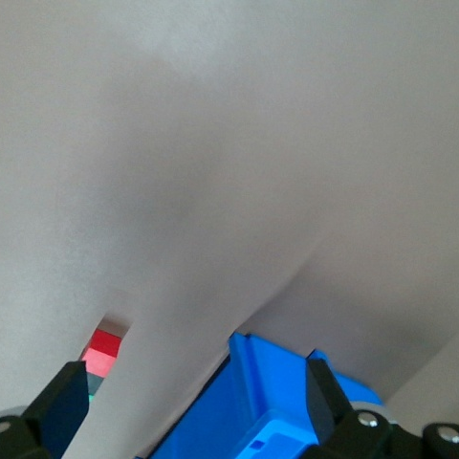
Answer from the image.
How far is the blue bin located at (250, 415) beyond where the jaws currently end, along the gripper axis?
(A) 185 millimetres
(B) 299 millimetres
(C) 482 millimetres
(D) 115 millimetres
A
How far to the side of the end effector does the blue bin located at (250, 415) lie?
(A) 41 millimetres left
(B) 41 millimetres right
B
The blue bin located at (250, 415) relative to the end effector axis, up/down, as seen from the wrist camera?
(A) 145 millimetres up
(B) 145 millimetres down
B
